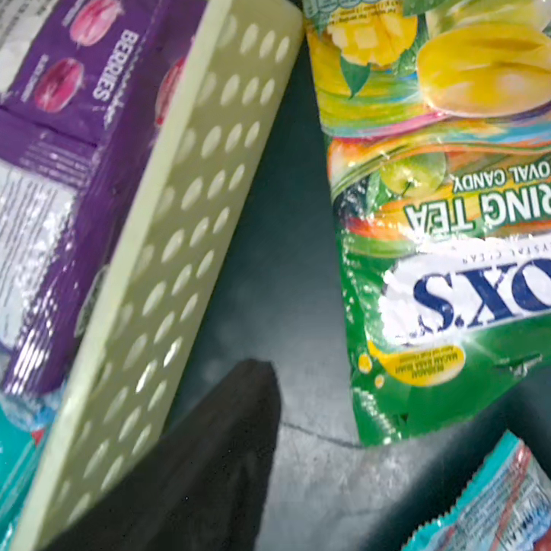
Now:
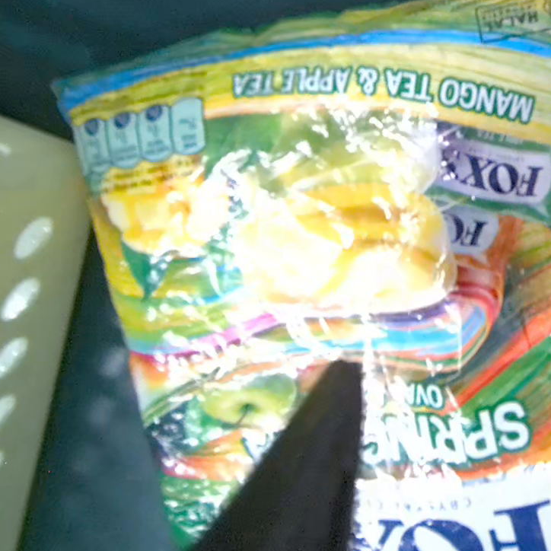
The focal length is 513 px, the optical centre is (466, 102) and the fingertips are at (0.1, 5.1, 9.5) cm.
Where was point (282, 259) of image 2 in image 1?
[449, 70]
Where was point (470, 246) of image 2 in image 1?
out of view
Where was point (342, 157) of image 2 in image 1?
[494, 4]
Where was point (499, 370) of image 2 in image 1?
out of view
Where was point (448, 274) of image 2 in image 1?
out of view
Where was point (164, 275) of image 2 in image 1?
[366, 81]
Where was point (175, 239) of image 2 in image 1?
[378, 55]
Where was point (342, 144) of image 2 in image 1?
out of view
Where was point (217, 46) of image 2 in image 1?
out of view
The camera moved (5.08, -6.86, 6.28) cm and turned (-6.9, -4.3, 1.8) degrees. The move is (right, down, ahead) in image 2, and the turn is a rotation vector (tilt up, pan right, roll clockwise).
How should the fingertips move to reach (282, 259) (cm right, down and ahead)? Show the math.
In image 1: (449, 70)
Lens distortion: small
Corrected for the turn = (449, 70) rotated by (6.9, 4.3, -1.8) degrees = (486, 7)
Parallax in y = 7 - 259 = -252 px
Pixels from centre = 7 - 102 = -95 px
Depth = (focal length * move down - pixels from centre * move ahead) / parallax = (513 * (-6.86) - (-95) * 6.28) / (-252) = (-3519.18 - (-596.6)) / (-252) = -2922.58 / (-252) = 11.6 cm
Right of the camera: about -4.2 cm
Down from the camera: about 3.3 cm
Offset = (right, down, depth) - fingertips = (-4.2, 3.3, 11.6) - (0.1, 5.1, 9.5) = (-4.3, -1.8, 2.1) cm
Between the fingers? no
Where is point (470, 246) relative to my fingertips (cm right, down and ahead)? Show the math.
In image 1: out of view, so can't triangulate
Depth: about 11.5 cm
Right of the camera: about 0.1 cm
Down from the camera: about 3.0 cm
Offset = (right, down, depth) - fingertips = (0.1, 3.0, 11.5) - (0.1, 5.1, 9.5) = (0.0, -2.1, 2.0) cm
Between the fingers? no
